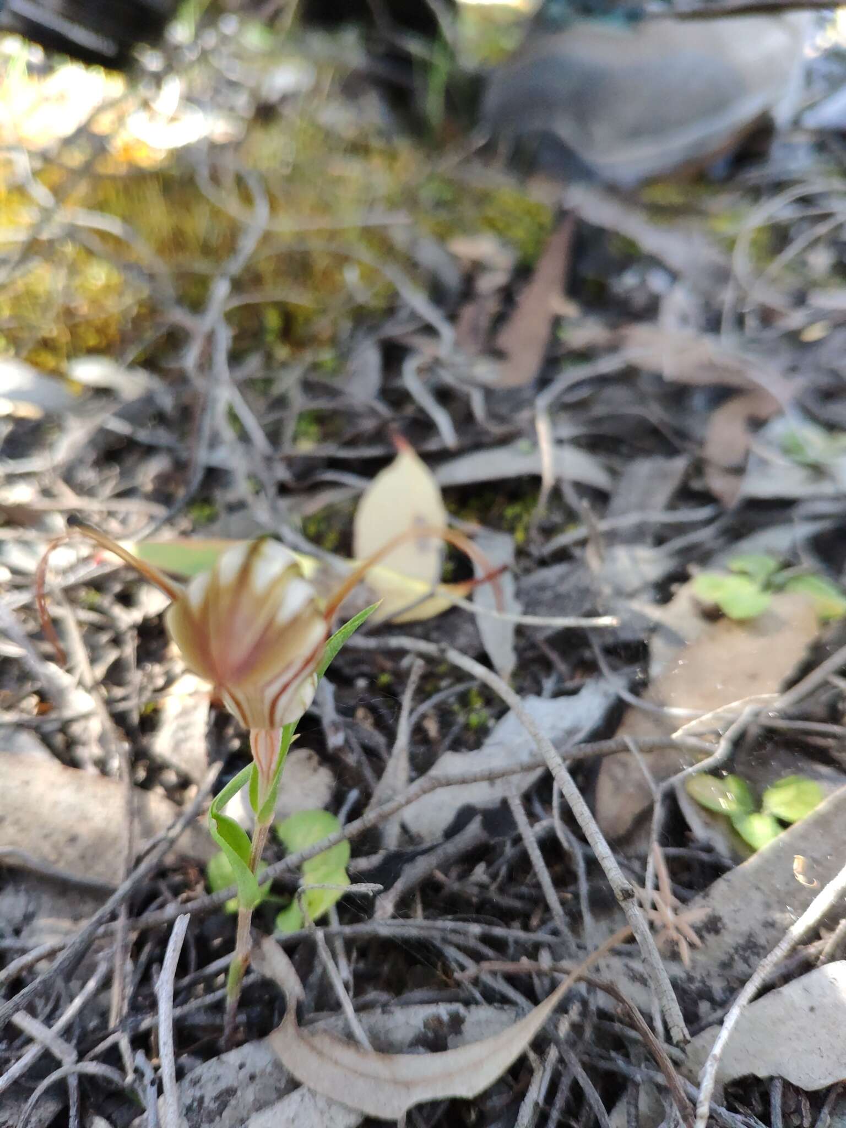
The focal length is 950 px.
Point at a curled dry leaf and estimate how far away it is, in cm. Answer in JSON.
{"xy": [390, 1070], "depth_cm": 18.9}
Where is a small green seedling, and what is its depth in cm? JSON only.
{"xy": [743, 803], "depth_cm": 22.0}
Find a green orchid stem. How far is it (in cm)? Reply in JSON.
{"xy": [244, 940], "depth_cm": 18.9}
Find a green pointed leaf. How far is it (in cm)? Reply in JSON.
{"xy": [235, 841], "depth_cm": 18.0}
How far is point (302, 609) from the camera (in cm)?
14.8
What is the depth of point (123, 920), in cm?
21.1
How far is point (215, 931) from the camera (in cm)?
21.8
